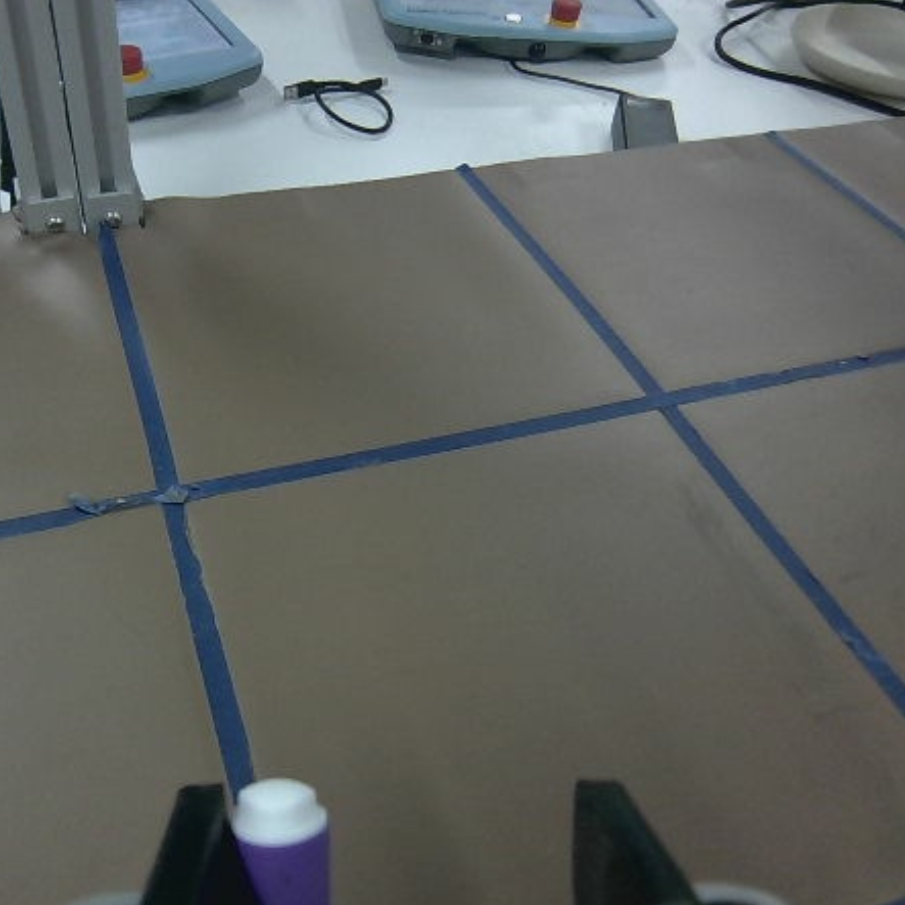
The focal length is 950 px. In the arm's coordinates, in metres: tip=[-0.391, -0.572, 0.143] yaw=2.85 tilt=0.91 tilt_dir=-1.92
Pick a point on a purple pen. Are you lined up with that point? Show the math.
Purple pen: at (280, 877)
Spot straight below the gripper: below the picture
Error right in the picture ≈ -0.019 m
Error up in the picture ≈ -0.010 m (as if seen from straight overhead; perspective puts the point's pixel above the landing spot)
Picture right, in the arm's axes = (cos(yaw), sin(yaw)) = (cos(2.85), sin(2.85)) = (-0.958, 0.287)
Picture up, in the arm's axes = (-sin(yaw), cos(yaw)) = (-0.287, -0.958)
Move = error right * picture right + error up * picture up = -0.019 * (-0.958, 0.287) + (-0.010) * (-0.287, -0.958) = (0.021, 0.004) m
New position = tip + move = (-0.391, -0.572) + (0.021, 0.004) = (-0.370, -0.568) m
Distance to move = sqrt(0.021^2 + 0.004^2) = 0.021 m
Lined up (within 0.02 m)? 0.021 >= 0.02, so no
